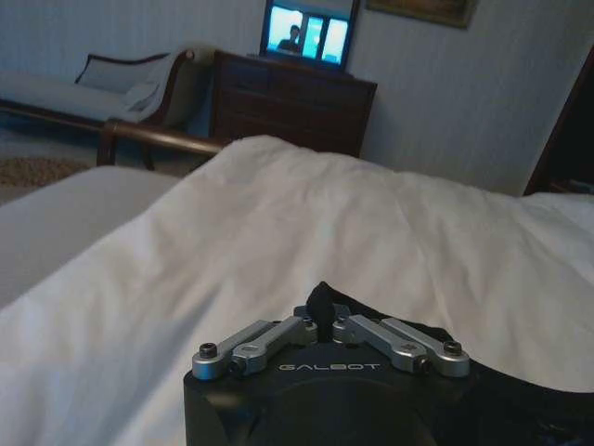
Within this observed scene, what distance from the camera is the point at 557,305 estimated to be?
22.45 inches

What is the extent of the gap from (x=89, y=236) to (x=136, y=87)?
7.093 feet

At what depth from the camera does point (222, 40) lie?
293.4 cm

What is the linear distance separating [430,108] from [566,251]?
249.3cm

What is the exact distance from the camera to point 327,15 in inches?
110.19

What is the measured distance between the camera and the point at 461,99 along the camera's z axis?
2985mm

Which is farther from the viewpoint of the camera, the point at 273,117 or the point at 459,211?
the point at 273,117

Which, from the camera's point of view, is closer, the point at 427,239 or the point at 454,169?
the point at 427,239

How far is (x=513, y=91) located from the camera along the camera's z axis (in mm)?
2933

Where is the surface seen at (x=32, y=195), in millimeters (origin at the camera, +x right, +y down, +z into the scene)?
(-695, -84, 946)

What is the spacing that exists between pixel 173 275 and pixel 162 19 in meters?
3.166

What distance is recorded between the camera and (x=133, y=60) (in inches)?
118.33

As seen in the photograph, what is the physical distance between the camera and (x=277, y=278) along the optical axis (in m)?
0.481

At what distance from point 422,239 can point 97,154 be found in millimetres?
1155

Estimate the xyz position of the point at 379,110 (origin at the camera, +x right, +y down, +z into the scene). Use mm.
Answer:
(673, -985, 3062)

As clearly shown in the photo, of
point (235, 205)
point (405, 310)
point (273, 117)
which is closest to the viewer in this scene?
point (405, 310)

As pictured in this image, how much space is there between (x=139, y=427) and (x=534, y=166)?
3.643 m

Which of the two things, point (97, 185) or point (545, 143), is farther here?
point (545, 143)

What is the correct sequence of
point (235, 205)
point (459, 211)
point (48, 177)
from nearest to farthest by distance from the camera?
point (235, 205) → point (459, 211) → point (48, 177)

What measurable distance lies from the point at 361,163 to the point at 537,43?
2599 mm

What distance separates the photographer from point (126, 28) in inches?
115.97

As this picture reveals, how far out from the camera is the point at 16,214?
2.789 feet

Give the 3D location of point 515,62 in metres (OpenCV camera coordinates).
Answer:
(1.704, -1.297, 2.855)
